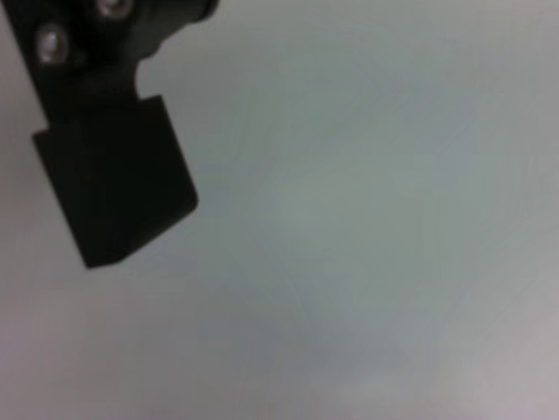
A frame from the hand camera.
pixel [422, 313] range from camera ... 8in
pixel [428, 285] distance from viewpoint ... 8in
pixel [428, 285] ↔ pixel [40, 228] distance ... 6in
